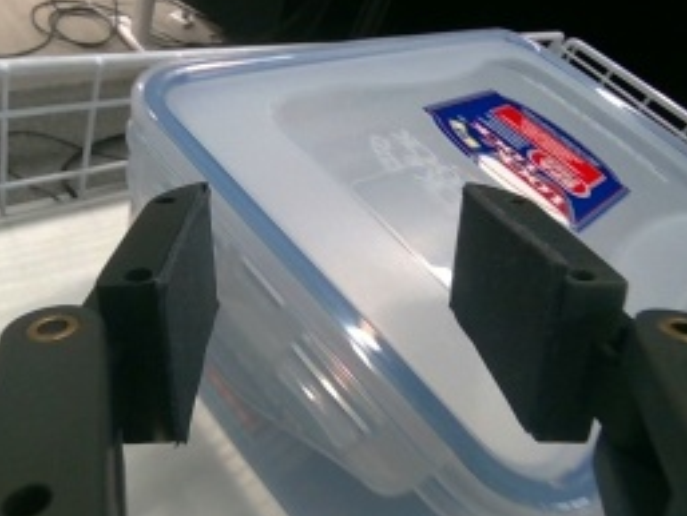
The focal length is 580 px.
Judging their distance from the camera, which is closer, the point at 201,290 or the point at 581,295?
the point at 581,295

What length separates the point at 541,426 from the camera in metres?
0.084

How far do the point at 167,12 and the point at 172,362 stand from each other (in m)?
2.240

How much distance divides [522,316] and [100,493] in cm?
6.1

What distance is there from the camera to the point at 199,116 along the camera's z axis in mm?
133

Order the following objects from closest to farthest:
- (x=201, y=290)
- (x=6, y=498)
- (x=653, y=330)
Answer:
1. (x=6, y=498)
2. (x=653, y=330)
3. (x=201, y=290)

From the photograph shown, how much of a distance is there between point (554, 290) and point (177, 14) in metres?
2.254

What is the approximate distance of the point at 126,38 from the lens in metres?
1.787

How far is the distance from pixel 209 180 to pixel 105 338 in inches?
1.88

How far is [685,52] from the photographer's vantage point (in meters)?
1.029

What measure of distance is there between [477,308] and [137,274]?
0.183 ft

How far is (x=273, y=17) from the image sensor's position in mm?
1707

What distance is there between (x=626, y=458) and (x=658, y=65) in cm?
117.3

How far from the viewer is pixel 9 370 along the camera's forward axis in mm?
61

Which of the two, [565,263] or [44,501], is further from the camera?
[565,263]

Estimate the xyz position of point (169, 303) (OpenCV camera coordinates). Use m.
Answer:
(-0.023, 0.006, 0.076)

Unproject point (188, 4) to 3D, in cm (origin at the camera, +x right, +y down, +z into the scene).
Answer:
(-53.1, -87.0, 192.8)

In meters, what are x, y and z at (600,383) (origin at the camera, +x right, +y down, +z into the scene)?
(0.034, 0.017, 0.079)

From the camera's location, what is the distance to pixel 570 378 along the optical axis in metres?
0.081

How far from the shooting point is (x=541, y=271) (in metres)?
0.082

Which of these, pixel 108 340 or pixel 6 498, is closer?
pixel 6 498

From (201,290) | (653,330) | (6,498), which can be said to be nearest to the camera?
(6,498)

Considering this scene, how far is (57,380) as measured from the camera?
6.0cm
